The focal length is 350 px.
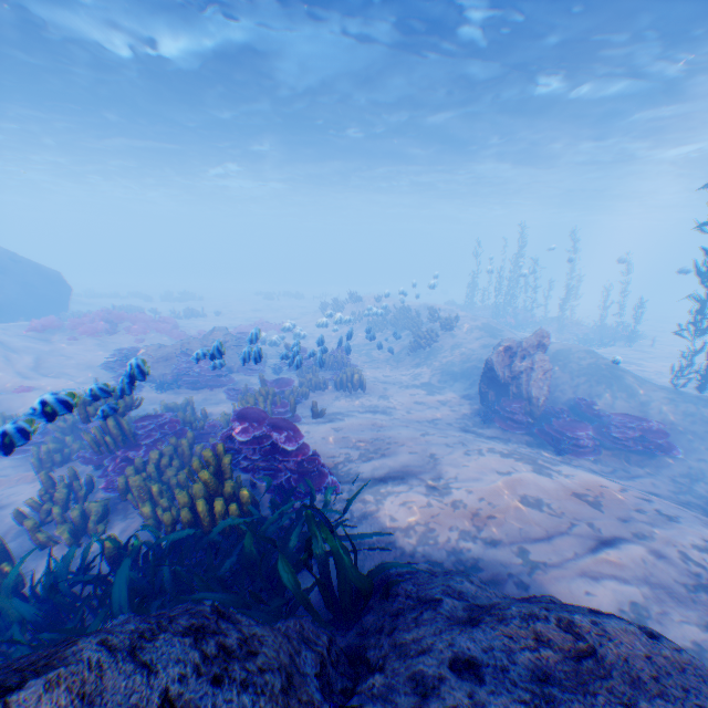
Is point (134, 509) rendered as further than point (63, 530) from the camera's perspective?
Yes

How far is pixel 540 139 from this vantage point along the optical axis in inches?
899

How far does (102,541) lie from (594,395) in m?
12.8

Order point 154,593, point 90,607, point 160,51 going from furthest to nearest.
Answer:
point 160,51 > point 90,607 > point 154,593

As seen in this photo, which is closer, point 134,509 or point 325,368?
point 134,509

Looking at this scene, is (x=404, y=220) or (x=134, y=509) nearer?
(x=134, y=509)

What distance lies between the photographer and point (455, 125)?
2089 centimetres

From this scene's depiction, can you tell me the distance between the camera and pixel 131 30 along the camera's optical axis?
12.9 meters

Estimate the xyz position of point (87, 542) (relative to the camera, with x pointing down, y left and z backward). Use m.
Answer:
(2.53, 3.57, -4.75)

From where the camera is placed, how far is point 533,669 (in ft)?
7.07

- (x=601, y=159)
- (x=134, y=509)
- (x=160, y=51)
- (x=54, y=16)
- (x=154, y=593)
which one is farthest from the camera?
(x=601, y=159)

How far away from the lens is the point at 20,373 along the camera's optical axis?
13.2 metres

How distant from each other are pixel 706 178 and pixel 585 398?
35389 millimetres

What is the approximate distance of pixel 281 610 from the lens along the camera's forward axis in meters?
3.59

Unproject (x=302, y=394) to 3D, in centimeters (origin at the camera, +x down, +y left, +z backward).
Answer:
(142, 181, -1246)

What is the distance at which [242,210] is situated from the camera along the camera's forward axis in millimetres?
64625

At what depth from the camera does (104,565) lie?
4.90 metres

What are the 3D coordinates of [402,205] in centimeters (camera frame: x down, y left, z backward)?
(-2182, -706, -5191)

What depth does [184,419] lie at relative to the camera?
9.09 metres

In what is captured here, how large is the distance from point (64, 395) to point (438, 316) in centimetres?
1684

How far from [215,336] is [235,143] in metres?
17.8

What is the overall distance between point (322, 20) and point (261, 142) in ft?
48.2

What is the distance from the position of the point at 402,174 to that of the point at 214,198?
103ft
